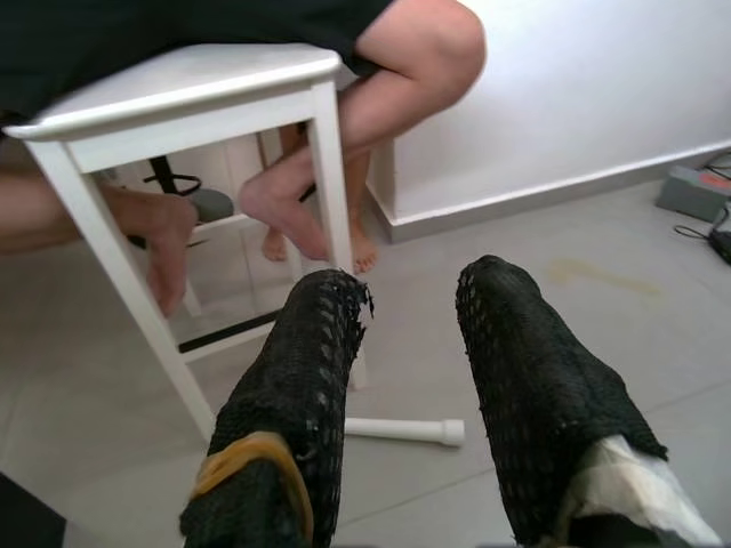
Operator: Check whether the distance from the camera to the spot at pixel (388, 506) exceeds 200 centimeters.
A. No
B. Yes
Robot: A
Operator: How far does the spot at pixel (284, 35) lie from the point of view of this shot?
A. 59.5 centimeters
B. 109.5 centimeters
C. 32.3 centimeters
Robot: A
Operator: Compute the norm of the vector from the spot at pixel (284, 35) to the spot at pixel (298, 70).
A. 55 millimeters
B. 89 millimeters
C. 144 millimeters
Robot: B
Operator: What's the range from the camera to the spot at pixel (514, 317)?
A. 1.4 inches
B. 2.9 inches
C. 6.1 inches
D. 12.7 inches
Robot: B
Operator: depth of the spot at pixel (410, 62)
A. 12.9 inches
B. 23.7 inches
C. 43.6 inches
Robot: B
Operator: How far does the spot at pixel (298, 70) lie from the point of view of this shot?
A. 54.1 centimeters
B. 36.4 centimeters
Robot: A
